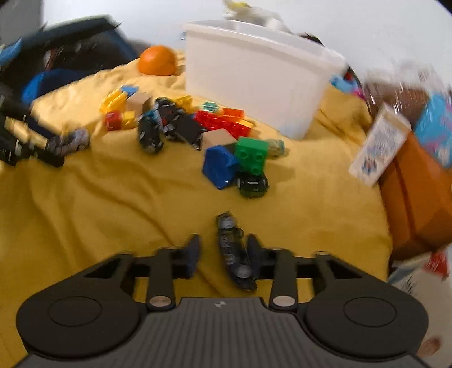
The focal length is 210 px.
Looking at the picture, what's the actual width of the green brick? Around 1.2in.
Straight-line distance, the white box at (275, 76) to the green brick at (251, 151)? Around 5.5in.
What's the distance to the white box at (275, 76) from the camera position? Around 9.9in.
